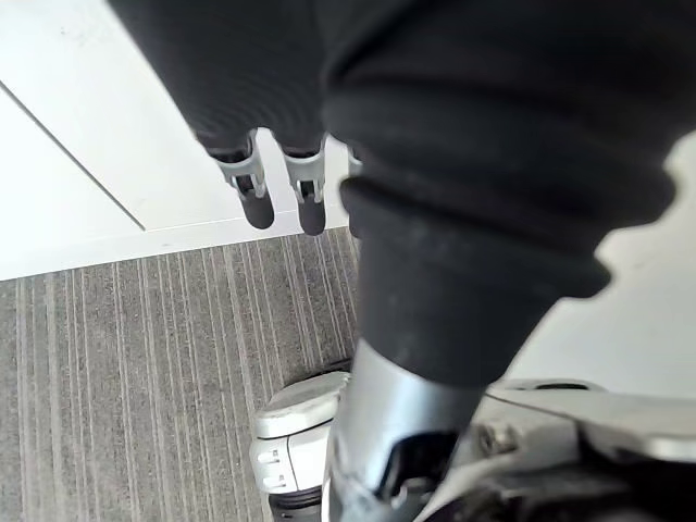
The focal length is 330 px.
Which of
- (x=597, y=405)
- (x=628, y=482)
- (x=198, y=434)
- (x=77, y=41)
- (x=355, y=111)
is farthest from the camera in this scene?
(x=198, y=434)

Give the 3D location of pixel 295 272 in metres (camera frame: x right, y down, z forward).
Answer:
(-0.128, 0.005, 0.666)

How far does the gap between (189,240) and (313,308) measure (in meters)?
0.267

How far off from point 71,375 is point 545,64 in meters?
0.776

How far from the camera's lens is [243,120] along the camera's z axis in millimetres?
95

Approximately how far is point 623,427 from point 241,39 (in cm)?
13.0

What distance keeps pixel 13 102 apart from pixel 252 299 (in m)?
0.421

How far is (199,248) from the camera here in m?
0.656

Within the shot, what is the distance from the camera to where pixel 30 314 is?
0.590m

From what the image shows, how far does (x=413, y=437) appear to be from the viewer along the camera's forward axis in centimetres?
6.7

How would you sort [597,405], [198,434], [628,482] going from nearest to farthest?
1. [628,482]
2. [597,405]
3. [198,434]

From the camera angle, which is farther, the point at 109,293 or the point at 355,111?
the point at 109,293

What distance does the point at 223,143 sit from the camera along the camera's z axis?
4.40 inches

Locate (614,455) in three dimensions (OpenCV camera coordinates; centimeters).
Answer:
(6.8, 4.9, 8.7)

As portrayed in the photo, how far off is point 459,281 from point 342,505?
0.069 metres

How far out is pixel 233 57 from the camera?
0.231 feet

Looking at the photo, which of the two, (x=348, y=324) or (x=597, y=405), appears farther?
(x=348, y=324)

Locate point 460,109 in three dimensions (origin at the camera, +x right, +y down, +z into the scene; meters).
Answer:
(0.016, -0.025, 0.052)

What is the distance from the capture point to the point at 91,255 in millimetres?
590

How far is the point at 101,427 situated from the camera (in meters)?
0.555

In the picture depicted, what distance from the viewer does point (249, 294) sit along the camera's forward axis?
644mm

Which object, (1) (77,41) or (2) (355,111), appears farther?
(1) (77,41)
